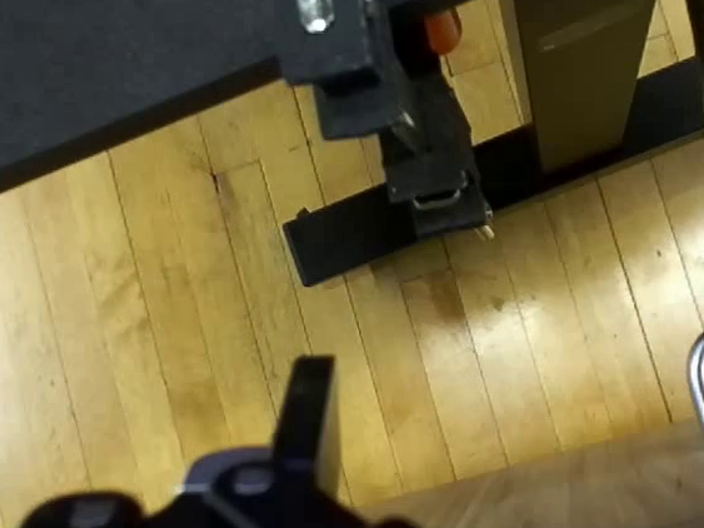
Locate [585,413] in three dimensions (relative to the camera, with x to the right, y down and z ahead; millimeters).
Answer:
(262, 167, 1006)

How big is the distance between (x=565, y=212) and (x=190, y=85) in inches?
34.02

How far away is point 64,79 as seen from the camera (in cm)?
22.1

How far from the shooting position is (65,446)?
1119 mm

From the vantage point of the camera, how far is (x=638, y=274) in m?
1.01

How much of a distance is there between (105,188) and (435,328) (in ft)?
1.43

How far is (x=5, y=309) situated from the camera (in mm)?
1150

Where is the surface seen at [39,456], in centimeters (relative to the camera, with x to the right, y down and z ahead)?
(-37.5, 23.2, 112.6)

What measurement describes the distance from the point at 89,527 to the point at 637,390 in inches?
37.90

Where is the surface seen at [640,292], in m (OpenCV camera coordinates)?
(0.324, 0.032, 1.007)

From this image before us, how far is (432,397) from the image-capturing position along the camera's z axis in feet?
3.42

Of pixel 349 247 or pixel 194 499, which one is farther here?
pixel 349 247

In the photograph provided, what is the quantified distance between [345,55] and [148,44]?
0.08 m

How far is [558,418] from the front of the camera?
39.85 inches

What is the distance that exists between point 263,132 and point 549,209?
1.146 feet

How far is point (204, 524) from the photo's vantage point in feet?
0.38

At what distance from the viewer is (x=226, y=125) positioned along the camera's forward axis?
1111mm

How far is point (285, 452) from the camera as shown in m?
0.13

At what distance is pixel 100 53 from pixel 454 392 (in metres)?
0.86
